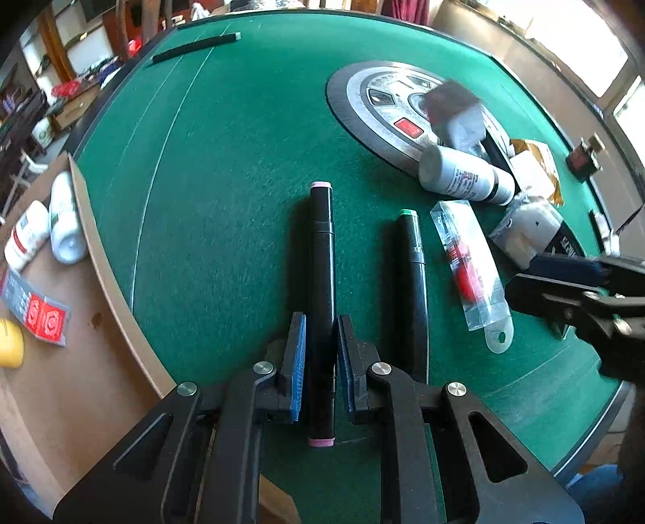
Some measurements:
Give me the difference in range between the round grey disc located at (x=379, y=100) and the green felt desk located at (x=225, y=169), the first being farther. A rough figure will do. approximately 41 mm
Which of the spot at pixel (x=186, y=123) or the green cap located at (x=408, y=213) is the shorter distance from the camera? the green cap located at (x=408, y=213)
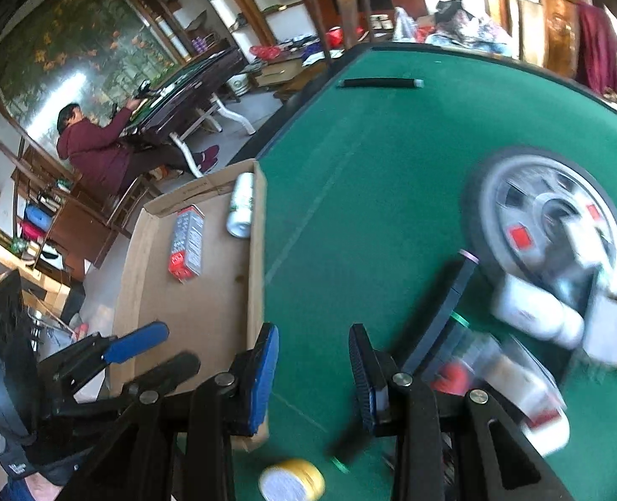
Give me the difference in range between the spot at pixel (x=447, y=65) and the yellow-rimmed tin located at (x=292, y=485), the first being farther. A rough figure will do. approximately 220 mm
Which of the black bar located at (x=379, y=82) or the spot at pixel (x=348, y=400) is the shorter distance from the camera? the spot at pixel (x=348, y=400)
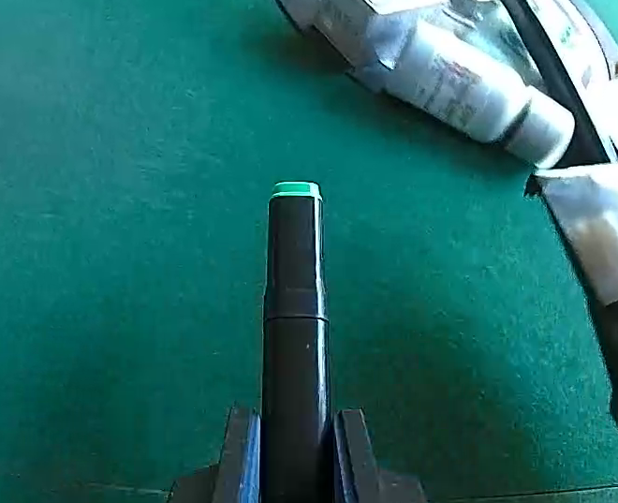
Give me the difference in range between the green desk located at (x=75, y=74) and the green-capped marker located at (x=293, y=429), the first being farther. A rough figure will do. approximately 101 mm
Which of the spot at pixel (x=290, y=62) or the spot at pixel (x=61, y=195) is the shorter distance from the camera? the spot at pixel (x=61, y=195)
